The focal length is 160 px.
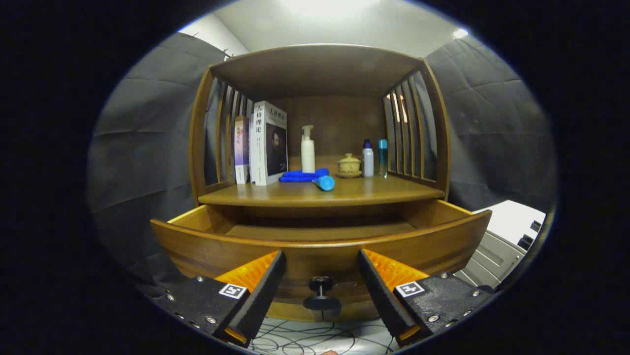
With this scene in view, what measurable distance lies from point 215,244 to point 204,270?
73 millimetres

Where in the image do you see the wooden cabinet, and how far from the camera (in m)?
(317, 69), 0.325 m

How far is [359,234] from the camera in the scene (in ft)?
1.11

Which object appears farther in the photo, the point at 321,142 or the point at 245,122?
the point at 321,142

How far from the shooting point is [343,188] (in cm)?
35.1

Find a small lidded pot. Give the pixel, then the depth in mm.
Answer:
(349, 164), 464 mm

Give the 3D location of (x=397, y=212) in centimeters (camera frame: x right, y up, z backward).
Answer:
(23.2, -9.8, -43.2)

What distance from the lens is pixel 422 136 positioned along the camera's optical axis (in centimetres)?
32.4

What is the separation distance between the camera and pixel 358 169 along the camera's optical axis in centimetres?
48.1

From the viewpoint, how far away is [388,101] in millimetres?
481

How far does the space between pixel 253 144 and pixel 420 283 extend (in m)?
0.44

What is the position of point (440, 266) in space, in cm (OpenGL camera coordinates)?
(17.0, -13.3, -14.5)

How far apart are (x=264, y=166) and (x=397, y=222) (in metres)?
0.39

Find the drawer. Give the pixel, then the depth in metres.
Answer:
[320, 246], 0.140 metres

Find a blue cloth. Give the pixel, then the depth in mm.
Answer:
[302,175], 452 mm

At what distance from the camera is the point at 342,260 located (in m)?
0.14

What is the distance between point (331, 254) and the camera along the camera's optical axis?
0.14 metres

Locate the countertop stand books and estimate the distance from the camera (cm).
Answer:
(266, 143), 39.2 cm

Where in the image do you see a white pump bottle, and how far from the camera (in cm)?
(308, 150), 48.3 cm

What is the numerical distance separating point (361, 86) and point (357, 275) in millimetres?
570

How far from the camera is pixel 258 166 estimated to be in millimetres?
396

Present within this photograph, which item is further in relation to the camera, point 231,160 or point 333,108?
point 333,108

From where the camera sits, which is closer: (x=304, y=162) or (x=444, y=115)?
(x=444, y=115)
